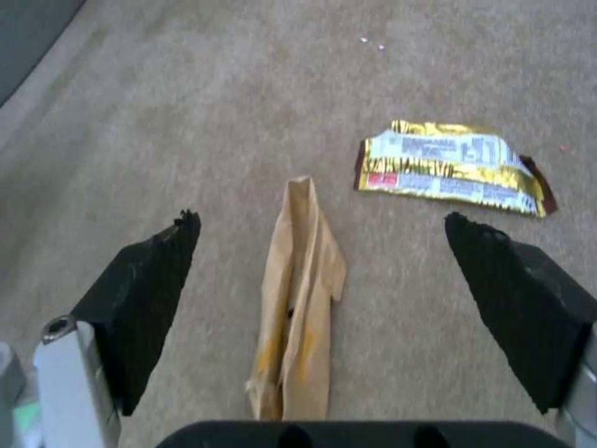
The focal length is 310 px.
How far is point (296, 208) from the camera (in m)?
0.320
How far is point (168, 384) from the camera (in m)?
0.313
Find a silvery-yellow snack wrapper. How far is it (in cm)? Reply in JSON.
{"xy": [434, 160], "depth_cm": 33.7}
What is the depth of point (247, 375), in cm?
30.2
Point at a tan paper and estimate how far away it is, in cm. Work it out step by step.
Location: (305, 266)
Opposite edges: (262, 295), (330, 304)
Size in pixels = sqrt((330 - 262)^2 + (304 - 295)^2) = 69 px
Physical size: about 6.8 cm
Distance from the camera = focal length * physical size / size in pixels = 310 * 6.8 / 69 = 30.6 cm
